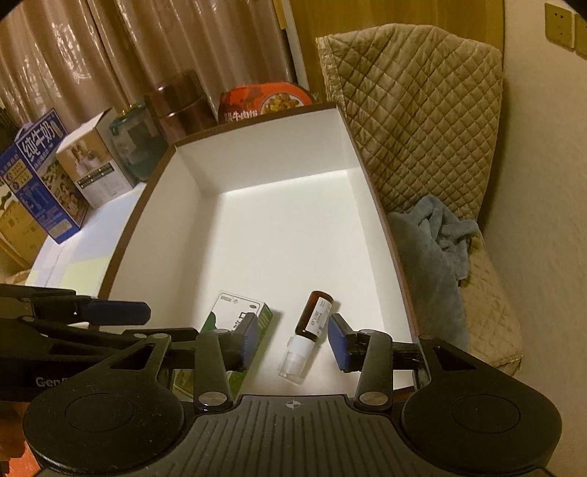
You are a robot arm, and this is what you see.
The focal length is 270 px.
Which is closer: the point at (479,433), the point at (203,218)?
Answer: point at (479,433)
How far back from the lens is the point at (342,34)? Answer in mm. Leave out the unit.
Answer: 377
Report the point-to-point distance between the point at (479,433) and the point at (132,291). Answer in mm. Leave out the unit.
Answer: 288
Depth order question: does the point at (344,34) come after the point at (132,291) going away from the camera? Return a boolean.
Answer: true
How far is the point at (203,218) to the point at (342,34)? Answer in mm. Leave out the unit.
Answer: 414
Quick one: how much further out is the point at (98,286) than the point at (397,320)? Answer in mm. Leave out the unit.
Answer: 209
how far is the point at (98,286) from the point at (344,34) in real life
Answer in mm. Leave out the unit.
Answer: 622
